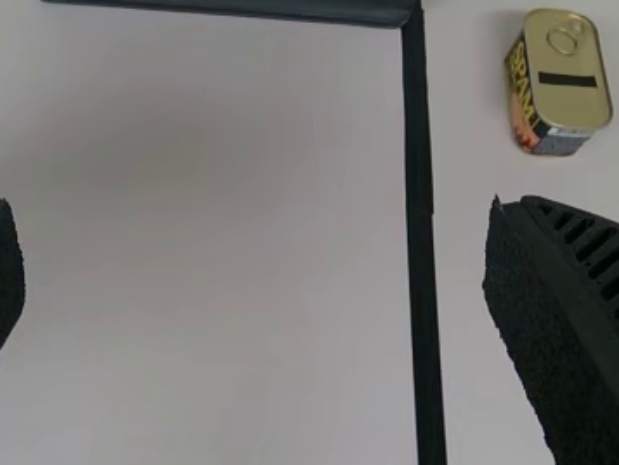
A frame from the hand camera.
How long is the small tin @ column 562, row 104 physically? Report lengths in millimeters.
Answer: 106 millimeters
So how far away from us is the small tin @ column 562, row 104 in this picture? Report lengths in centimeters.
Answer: 46.3 centimeters
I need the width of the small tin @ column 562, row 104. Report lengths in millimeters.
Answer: 66 millimeters
